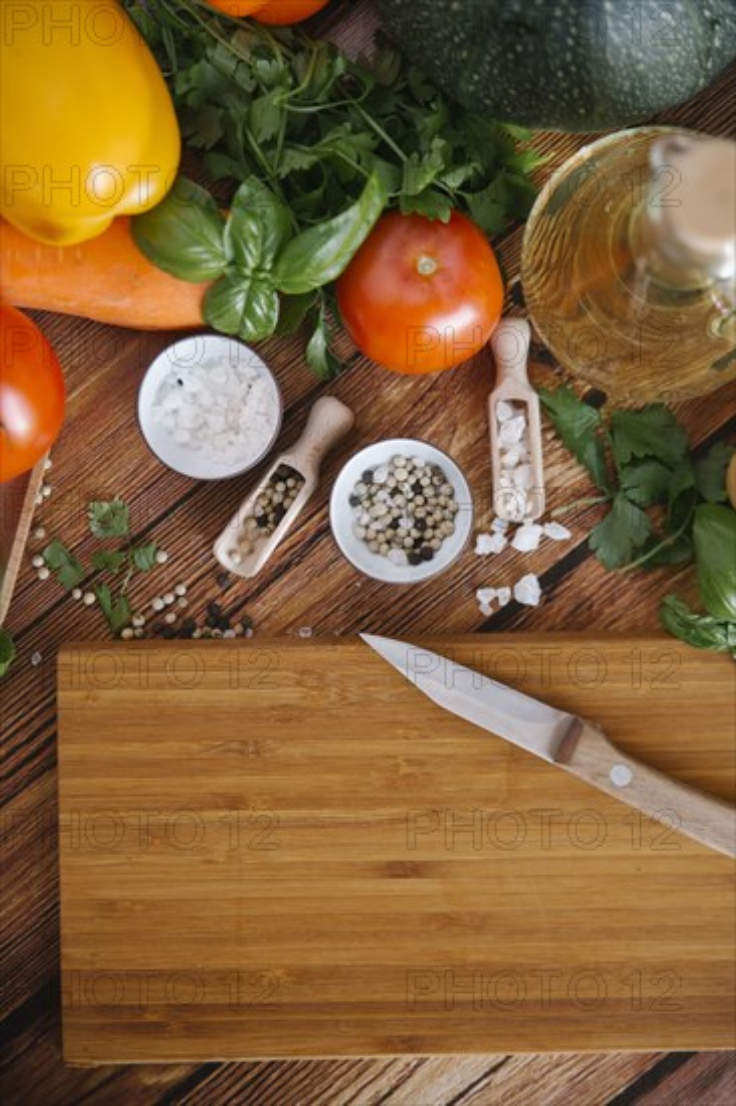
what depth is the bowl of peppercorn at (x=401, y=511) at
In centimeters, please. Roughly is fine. 77 centimetres
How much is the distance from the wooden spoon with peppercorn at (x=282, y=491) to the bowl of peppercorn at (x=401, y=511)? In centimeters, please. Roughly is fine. 5 centimetres
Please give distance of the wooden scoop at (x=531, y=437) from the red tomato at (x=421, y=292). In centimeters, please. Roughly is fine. 8 centimetres
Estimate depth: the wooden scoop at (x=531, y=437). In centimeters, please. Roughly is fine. 77 centimetres
